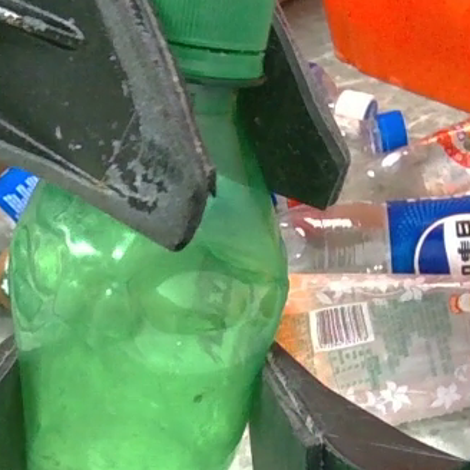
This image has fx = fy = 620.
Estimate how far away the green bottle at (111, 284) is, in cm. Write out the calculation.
Physical span ≈ 5.4 cm
Endpoints: (10, 284), (287, 284)
Span in the image = 287 - 10 = 277 px
Depth = focal length * physical span / span in the image = 620 * 5.4 / 277 = 12.1 cm
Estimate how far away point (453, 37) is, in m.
0.41
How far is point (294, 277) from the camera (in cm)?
33.5
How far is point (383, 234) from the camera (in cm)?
33.5
